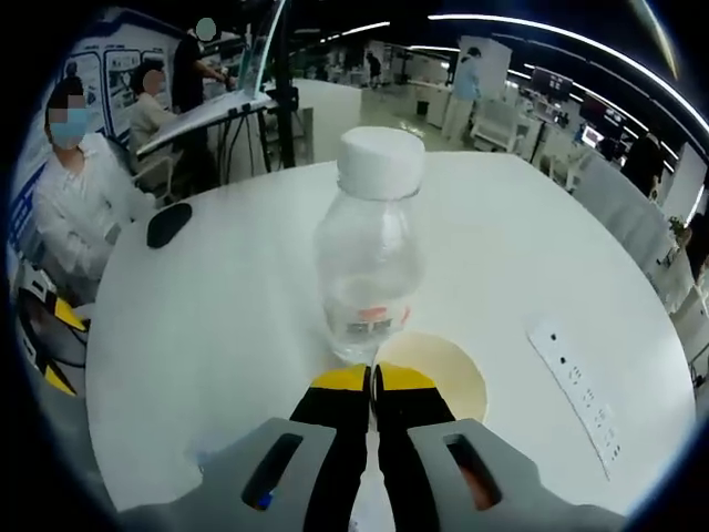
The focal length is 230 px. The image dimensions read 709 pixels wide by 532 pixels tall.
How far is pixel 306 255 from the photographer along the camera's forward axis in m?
0.271

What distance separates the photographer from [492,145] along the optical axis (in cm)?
223.9

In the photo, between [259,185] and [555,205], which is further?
[555,205]

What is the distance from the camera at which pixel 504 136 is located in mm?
1983

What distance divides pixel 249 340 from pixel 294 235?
0.149 meters

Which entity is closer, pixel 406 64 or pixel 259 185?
pixel 259 185

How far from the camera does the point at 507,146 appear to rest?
6.532 feet

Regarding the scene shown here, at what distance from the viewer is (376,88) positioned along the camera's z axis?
12.440 ft

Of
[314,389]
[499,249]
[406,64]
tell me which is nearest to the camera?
[314,389]

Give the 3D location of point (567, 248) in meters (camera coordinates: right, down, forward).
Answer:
(0.387, -0.020, 0.331)

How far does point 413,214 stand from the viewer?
344mm

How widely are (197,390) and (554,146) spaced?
14.646 ft

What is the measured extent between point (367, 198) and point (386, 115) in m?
4.485

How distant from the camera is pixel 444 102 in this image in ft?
10.215

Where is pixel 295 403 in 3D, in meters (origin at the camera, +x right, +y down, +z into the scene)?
(-0.059, 0.119, 0.159)

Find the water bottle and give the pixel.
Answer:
(370, 262)

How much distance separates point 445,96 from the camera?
9.936 feet

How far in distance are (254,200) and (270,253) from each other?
0.446 feet
